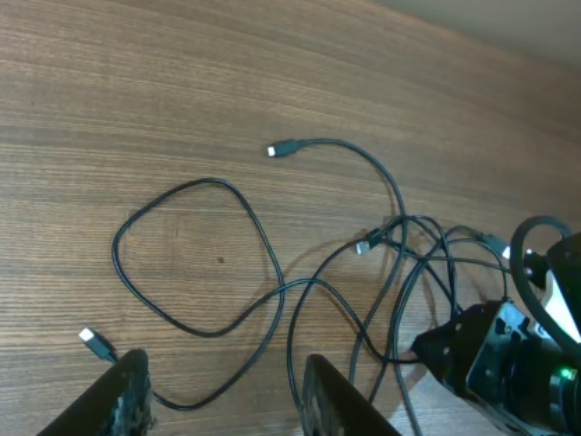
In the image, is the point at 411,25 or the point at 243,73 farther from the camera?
the point at 411,25

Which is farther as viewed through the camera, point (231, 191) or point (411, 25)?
point (411, 25)

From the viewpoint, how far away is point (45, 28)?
32.7 cm

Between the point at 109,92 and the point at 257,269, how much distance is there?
18.3 centimetres

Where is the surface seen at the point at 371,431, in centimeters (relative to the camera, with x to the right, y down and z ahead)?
(1.1, 2.9, 6.4)

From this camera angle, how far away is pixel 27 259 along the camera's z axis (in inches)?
10.92

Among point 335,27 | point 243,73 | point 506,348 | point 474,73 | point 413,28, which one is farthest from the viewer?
point 474,73

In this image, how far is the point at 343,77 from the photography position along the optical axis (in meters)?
0.48

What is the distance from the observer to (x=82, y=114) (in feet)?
1.06

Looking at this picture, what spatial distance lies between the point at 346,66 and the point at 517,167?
25.9cm

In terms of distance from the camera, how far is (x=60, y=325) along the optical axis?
27.8 cm

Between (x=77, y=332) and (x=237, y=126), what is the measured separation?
213mm

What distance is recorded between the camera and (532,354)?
0.30 m

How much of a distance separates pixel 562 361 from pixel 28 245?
0.34m

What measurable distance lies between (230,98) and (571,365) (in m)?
0.31

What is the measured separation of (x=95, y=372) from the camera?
0.28 m

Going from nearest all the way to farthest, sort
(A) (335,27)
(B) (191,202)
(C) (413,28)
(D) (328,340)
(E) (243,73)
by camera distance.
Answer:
(B) (191,202)
(D) (328,340)
(E) (243,73)
(A) (335,27)
(C) (413,28)

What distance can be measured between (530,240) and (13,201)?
0.54 m

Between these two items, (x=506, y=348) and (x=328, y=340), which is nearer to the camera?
(x=506, y=348)

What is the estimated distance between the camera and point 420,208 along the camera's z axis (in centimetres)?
47.8

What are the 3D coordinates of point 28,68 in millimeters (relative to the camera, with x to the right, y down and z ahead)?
(-195, -111, 312)

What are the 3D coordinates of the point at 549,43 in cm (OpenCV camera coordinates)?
(36.0, -24.5, 67.8)

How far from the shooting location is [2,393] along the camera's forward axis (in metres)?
0.25
